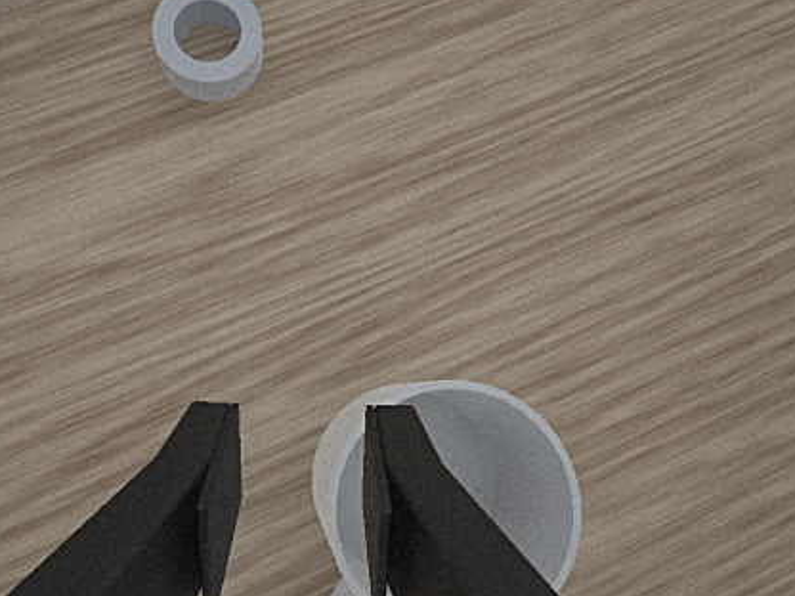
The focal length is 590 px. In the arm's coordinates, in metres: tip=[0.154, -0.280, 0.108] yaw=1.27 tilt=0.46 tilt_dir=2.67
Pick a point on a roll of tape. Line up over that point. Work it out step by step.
Roll of tape: at (209, 10)
Where the gripper would land: (285, 421)
Error right in the picture ≈ -0.042 m
Error up in the picture ≈ 0.200 m
Picture right, in the arm's axes = (cos(yaw), sin(yaw)) = (cos(1.27), sin(1.27)) = (0.296, 0.955)
Picture up, in the arm's axes = (-sin(yaw), cos(yaw)) = (-0.955, 0.296)
Move = error right · picture right + error up · picture up = -0.042 · (0.296, 0.955) + 0.200 · (-0.955, 0.296) = (-0.203, 0.019) m
Goal = tip + move = (0.154, -0.280) + (-0.203, 0.019) = (-0.049, -0.261) m
Distance to move = √((-0.203)² + 0.019²) = 0.204 m
Lined up before moving (within 0.02 m)? 0.204 ≥ 0.02, so no
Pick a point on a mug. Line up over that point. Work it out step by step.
Mug: at (482, 459)
Where the gripper would land: (285, 421)
Error right in the picture ≈ 0.094 m
Error up in the picture ≈ -0.016 m
Picture right, in the arm's axes = (cos(yaw), sin(yaw)) = (cos(1.27), sin(1.27)) = (0.296, 0.955)
Picture up, in the arm's axes = (-sin(yaw), cos(yaw)) = (-0.955, 0.296)
Move = error right · picture right + error up · picture up = 0.094 · (0.296, 0.955) + (-0.016) · (-0.955, 0.296) = (0.043, 0.085) m
Goal = tip + move = (0.154, -0.280) + (0.043, 0.085) = (0.197, -0.195) m
Distance to move = √(0.043² + 0.085²) = 0.095 m
Lined up before moving (within 0.02 m)? 0.095 ≥ 0.02, so no
